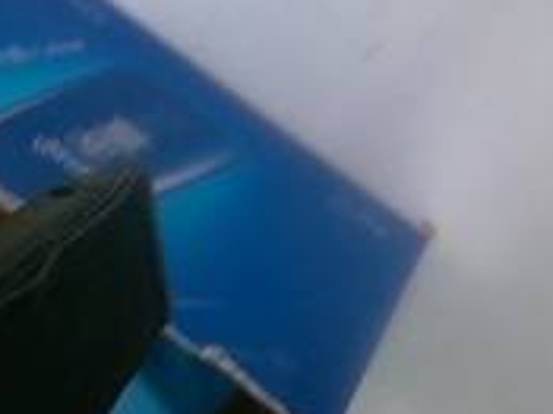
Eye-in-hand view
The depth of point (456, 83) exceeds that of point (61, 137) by 6.4 centimeters.
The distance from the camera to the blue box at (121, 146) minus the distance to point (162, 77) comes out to -6.3 centimeters.
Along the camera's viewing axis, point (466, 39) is 30.6 centimeters out.
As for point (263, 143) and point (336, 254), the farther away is point (263, 143).
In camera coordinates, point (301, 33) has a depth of 33.4 centimeters.
